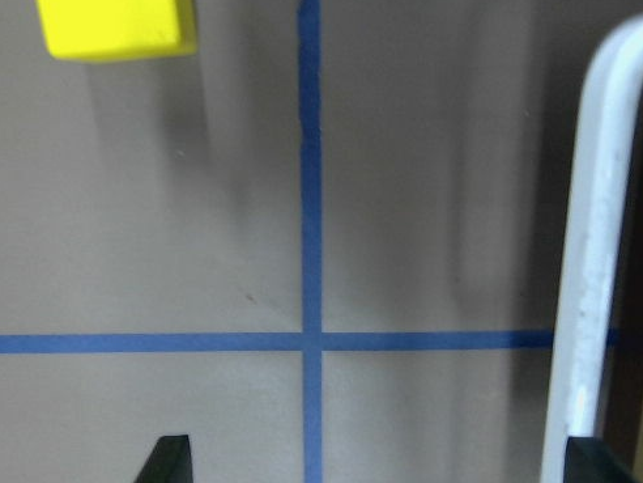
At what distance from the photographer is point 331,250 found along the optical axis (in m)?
0.305

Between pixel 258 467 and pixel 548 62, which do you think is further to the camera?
pixel 258 467

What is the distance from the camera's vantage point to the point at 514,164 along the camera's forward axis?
29.7 centimetres

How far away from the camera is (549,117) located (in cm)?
29.1

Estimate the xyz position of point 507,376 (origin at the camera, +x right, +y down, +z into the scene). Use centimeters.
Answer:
(10.0, 7.2, 32.6)

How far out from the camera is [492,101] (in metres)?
0.289

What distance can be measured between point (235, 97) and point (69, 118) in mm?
77

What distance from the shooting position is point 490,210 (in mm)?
303

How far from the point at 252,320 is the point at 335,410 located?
6.7 centimetres

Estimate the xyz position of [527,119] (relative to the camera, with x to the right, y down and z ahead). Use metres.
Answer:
(0.098, -0.058, 0.291)

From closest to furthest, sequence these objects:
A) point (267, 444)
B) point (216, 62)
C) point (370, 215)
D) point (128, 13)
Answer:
point (128, 13)
point (216, 62)
point (370, 215)
point (267, 444)

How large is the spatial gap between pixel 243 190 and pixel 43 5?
0.115 meters

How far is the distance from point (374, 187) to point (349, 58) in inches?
2.42

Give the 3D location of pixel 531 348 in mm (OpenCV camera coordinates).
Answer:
(111, 57, 323)

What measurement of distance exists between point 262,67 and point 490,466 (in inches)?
9.68

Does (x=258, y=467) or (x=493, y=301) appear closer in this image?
(x=493, y=301)

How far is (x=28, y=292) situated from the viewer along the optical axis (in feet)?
1.002

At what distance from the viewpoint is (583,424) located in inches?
8.47

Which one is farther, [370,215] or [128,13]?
[370,215]

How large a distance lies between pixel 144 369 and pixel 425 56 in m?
0.210

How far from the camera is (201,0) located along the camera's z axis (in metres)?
0.272

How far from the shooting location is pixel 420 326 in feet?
1.041

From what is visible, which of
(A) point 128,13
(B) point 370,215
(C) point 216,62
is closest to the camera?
(A) point 128,13
